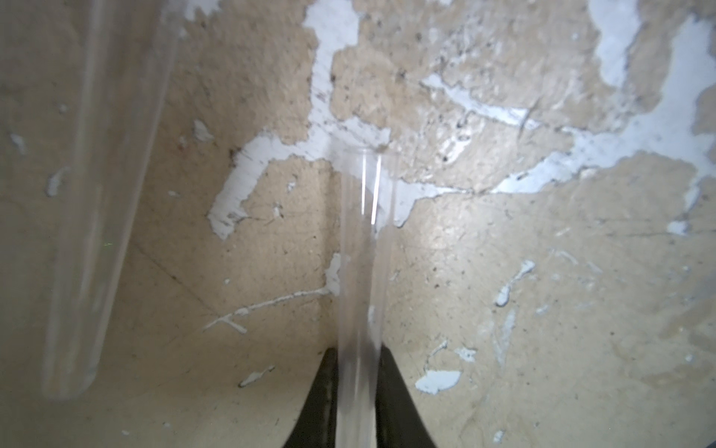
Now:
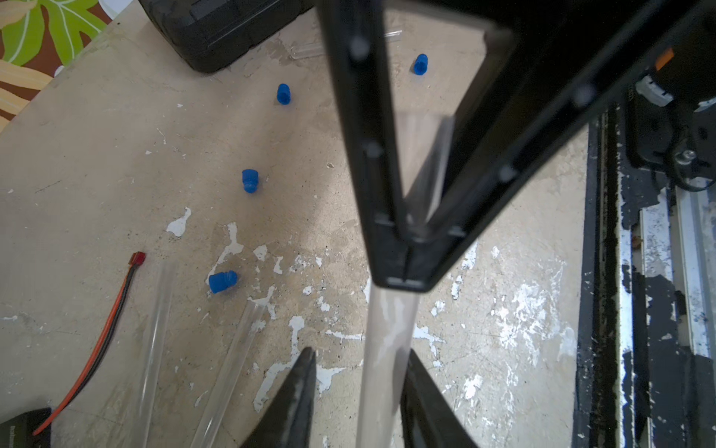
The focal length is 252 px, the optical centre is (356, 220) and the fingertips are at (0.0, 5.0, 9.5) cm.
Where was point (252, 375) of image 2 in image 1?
[195, 152]
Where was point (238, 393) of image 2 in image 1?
[162, 189]
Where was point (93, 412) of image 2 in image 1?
out of view
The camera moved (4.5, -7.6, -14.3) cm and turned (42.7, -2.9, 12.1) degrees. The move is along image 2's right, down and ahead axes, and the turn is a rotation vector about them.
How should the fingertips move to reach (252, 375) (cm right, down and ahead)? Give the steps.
In image 1: (195, 152)
Lens distortion: small
With the camera's turn undone = (195, 152) rotated by (-42.7, 2.9, -12.1) degrees = (202, 390)
Parallax in x = 202 - 252 = -50 px
Pixels from centre = 202 - 356 = -154 px
Depth = (focal length * move right - pixels from centre * move ahead) / parallax = (252 * 4.5 - (-154) * (-14.3)) / (-50) = (1134 - 2202.2) / (-50) = -1068.2 / (-50) = 21.4 cm
Right of the camera: about -8.9 cm
Down from the camera: about 12.3 cm
From the fingertips = (right, down, depth) - fingertips = (-8.9, 12.3, 21.4) - (0.0, 5.0, 9.5) = (-8.9, 7.3, 11.9) cm
If I closed now, would that point be between the fingertips? no
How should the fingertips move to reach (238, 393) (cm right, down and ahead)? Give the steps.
In image 1: (162, 189)
Lens distortion: small
With the camera's turn undone = (162, 189) rotated by (-42.7, 2.9, -12.1) degrees = (149, 454)
Parallax in x = 149 - 238 = -89 px
Pixels from centre = 149 - 356 = -207 px
Depth = (focal length * move right - pixels from centre * move ahead) / parallax = (252 * 4.5 - (-207) * (-14.3)) / (-89) = (1134 - 2960.1) / (-89) = -1826.1 / (-89) = 20.5 cm
Right of the camera: about -9.7 cm
Down from the camera: about 13.1 cm
From the fingertips = (right, down, depth) - fingertips = (-9.7, 13.1, 20.5) - (0.0, 5.0, 9.5) = (-9.7, 8.1, 11.0) cm
If I closed now, would that point be between the fingertips? no
